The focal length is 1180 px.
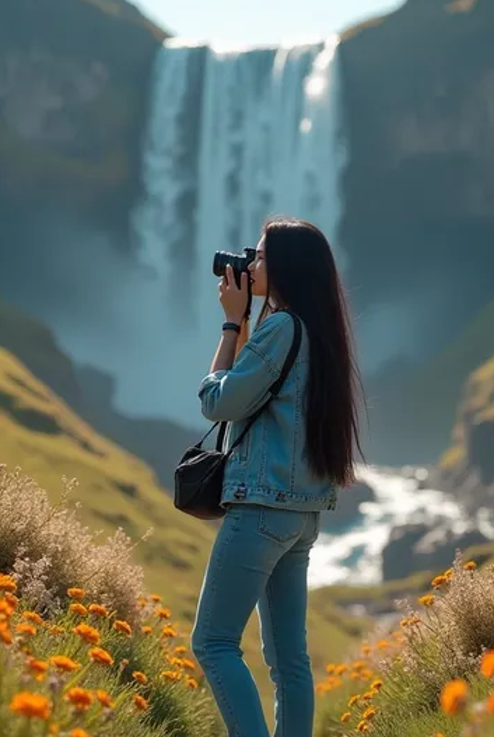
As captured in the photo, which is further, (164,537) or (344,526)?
(344,526)

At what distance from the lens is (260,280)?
19.0 feet

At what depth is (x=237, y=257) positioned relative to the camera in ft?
19.5

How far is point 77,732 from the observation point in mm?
3546

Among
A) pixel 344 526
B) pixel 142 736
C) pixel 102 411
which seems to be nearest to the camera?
pixel 142 736

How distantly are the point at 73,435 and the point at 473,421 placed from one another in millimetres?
29190

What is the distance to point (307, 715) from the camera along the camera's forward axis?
5.96m

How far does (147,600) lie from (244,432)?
3.31 m

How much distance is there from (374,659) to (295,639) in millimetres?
4261

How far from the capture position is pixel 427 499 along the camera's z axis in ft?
198

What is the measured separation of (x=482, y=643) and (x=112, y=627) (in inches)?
86.5

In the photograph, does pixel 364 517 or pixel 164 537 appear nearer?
pixel 164 537

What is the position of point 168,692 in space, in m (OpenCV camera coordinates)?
(-0.47, 1.95, 7.10)

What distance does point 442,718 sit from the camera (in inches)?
221

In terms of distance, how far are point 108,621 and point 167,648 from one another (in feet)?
2.88

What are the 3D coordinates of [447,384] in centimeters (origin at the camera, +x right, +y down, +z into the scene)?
(1328, 107, 7795)

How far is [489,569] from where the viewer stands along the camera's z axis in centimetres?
723

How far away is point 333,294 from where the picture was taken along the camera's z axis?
576 centimetres

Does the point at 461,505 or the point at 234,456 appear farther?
the point at 461,505

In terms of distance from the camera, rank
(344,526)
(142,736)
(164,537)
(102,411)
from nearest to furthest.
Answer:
(142,736), (164,537), (344,526), (102,411)

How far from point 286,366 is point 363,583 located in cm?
4203

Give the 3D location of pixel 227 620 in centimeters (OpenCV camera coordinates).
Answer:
(-9, 118, 554)

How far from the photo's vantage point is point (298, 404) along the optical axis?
5.63 meters
